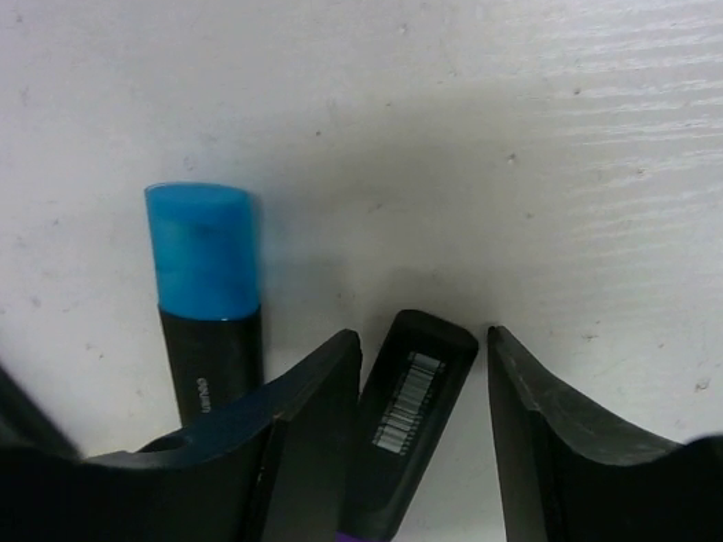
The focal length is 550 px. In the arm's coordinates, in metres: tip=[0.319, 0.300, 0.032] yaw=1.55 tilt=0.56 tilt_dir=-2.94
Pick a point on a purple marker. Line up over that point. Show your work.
Purple marker: pixel (426, 358)
Where the gripper would land: (423, 339)
Error right in the image: about 0.001 m
Error up in the image: about -0.002 m
Image right, in the arm's axes = (cos(yaw), sin(yaw)) = (cos(1.55), sin(1.55)) = (0.021, 1.000)
Image up, in the arm's axes = (-sin(yaw), cos(yaw)) = (-1.000, 0.021)
Move = error right * image right + error up * image up = 0.001 * (0.021, 1.000) + (-0.002) * (-1.000, 0.021) = (0.002, 0.001) m
Target = tip + move = (0.319, 0.300) + (0.002, 0.001) = (0.321, 0.301) m
Distance to move = sqrt(0.002^2 + 0.001^2) = 0.002 m
Lined up already (within 0.02 m)? 0.002 < 0.02, so yes
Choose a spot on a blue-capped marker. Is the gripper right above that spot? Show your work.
Blue-capped marker: pixel (202, 227)
Where the gripper would land: (423, 339)
Error right in the image: about -0.051 m
Error up in the image: about 0.034 m
Image right, in the arm's axes = (cos(yaw), sin(yaw)) = (cos(1.55), sin(1.55)) = (0.021, 1.000)
Image up, in the arm's axes = (-sin(yaw), cos(yaw)) = (-1.000, 0.021)
Move = error right * image right + error up * image up = -0.051 * (0.021, 1.000) + 0.034 * (-1.000, 0.021) = (-0.035, -0.050) m
Target = tip + move = (0.319, 0.300) + (-0.035, -0.050) = (0.284, 0.250) m
Distance to move = sqrt((-0.035)^2 + (-0.050)^2) = 0.061 m
Lined up (within 0.02 m)? 0.061 >= 0.02, so no
